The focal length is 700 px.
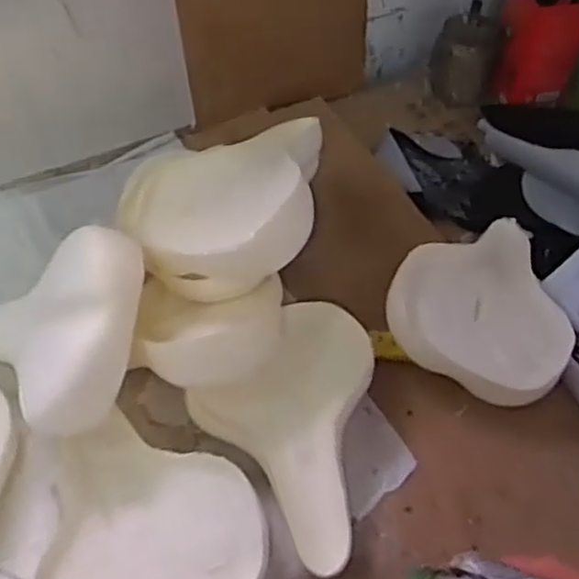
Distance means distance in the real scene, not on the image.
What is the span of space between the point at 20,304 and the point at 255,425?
0.858 feet

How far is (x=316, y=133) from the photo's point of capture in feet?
2.703

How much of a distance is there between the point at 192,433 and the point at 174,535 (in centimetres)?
11.9

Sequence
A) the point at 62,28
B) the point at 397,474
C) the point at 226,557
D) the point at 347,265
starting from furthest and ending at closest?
the point at 347,265 → the point at 62,28 → the point at 397,474 → the point at 226,557

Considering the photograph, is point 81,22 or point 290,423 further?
point 81,22

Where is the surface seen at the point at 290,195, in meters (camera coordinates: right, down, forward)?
(0.001, -0.092, 0.669)

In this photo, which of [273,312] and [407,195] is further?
[407,195]

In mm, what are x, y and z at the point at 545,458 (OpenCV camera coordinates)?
(250, 159, 713)

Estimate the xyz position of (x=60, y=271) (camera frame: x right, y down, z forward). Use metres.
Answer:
(-0.219, -0.022, 0.694)

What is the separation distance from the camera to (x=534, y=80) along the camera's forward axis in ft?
3.509

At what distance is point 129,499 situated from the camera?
26.63 inches

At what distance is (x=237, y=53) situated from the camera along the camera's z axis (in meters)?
0.957

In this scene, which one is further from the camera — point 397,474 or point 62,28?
point 62,28

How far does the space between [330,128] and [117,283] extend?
1.423ft

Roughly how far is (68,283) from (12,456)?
17.5cm

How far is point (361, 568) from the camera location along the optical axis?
68.5 cm

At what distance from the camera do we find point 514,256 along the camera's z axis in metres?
0.814

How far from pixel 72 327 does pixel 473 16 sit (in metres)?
0.766

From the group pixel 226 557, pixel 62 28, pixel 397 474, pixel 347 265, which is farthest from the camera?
pixel 347 265

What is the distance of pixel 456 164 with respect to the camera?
1027 mm

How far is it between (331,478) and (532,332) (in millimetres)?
257

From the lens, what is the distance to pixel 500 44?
1.048 m

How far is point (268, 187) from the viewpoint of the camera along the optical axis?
692 mm
